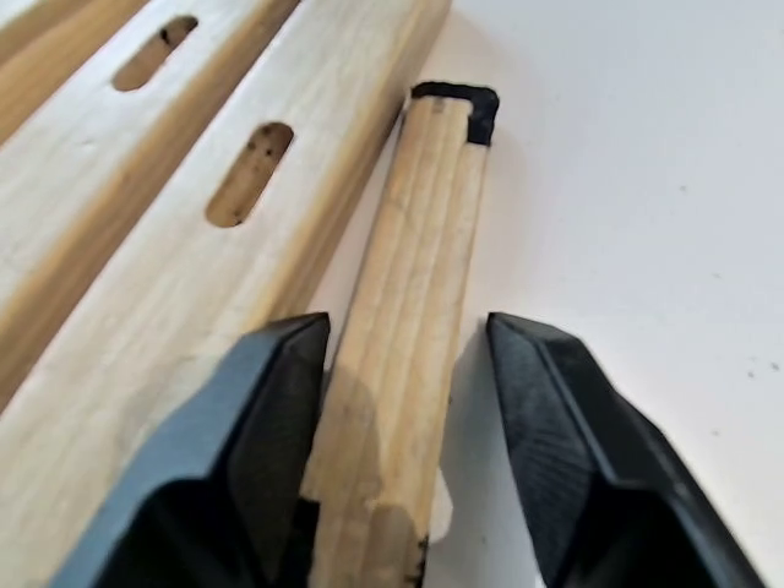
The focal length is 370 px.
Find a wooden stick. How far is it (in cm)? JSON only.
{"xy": [376, 450], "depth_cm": 7.9}
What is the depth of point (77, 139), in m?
0.10
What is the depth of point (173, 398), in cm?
7.6
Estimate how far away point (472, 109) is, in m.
0.12
